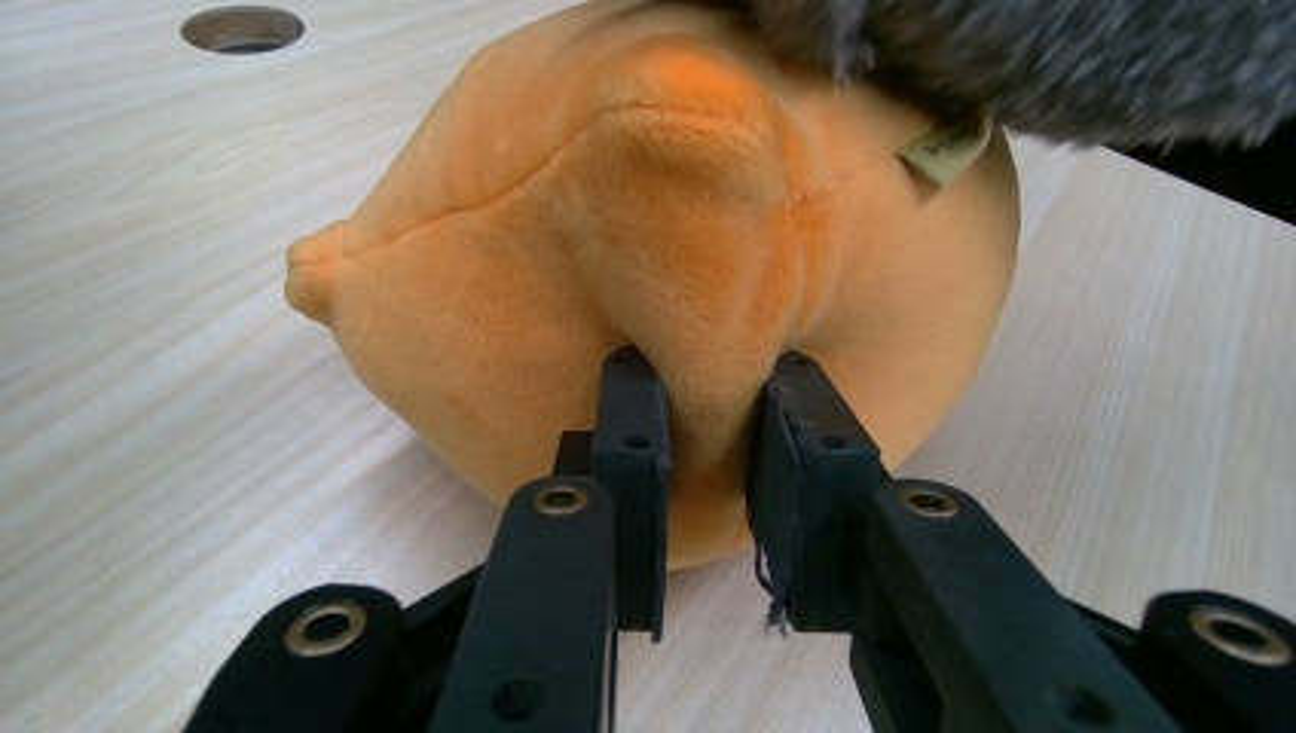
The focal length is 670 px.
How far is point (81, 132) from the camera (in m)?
0.233
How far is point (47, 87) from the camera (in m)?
0.249
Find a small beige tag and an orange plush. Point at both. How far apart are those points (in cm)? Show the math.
Small beige tag: pixel (946, 148), depth ≈ 9.9 cm
Orange plush: pixel (704, 206), depth ≈ 8.1 cm
Gap across the image ≈ 4.0 cm
Depth gap = 9.9 - 8.1 = 1.8 cm
Total distance = √(gap across the image² + depth gap²) = √(4.0² + 1.8²) = 4.4 cm
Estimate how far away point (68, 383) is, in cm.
16.7
